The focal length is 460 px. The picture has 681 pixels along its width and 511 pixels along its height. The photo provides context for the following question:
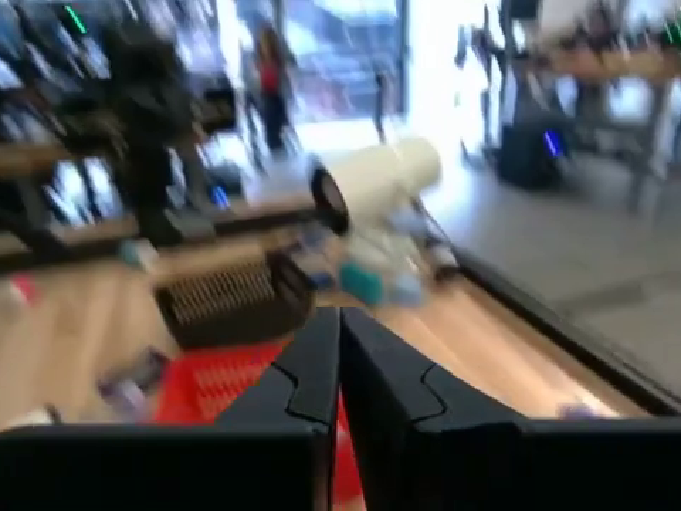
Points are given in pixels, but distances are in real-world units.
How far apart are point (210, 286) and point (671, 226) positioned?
3.037 m

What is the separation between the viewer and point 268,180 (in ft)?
11.188

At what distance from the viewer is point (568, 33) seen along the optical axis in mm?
3424

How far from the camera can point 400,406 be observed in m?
0.063

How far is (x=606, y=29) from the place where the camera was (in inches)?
125.06

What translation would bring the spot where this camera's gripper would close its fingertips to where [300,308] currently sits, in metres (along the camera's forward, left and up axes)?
(0.354, 0.043, -0.036)

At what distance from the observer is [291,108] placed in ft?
12.375

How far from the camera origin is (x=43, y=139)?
4.945 feet

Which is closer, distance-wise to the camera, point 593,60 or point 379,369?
point 379,369

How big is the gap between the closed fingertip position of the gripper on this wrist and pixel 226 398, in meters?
0.293

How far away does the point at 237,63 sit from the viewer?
140.30 inches

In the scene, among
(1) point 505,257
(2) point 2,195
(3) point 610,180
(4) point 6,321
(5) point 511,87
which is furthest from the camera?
(5) point 511,87

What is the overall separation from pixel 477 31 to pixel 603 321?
2.716 m

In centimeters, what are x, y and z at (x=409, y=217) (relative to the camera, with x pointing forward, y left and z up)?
(51.1, -7.3, 4.1)

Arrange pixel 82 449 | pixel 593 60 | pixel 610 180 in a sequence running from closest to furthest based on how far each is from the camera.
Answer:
pixel 82 449
pixel 593 60
pixel 610 180

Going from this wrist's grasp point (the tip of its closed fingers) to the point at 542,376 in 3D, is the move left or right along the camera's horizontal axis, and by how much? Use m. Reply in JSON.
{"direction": "right", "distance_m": 0.176}

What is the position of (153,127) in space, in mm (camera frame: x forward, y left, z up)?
(439, 184, 126)

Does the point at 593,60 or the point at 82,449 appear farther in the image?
the point at 593,60

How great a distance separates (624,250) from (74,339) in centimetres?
267.9

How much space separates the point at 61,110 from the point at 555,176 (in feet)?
11.160

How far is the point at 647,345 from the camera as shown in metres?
1.786

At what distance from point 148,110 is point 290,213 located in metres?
0.354

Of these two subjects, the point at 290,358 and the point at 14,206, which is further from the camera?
the point at 14,206

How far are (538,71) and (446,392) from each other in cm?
378.4

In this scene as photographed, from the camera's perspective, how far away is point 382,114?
3.972 metres

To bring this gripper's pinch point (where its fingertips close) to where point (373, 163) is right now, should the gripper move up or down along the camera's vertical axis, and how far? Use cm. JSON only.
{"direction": "up", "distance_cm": 13.0}

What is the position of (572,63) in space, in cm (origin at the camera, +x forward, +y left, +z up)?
(313.3, -151.3, 126.1)
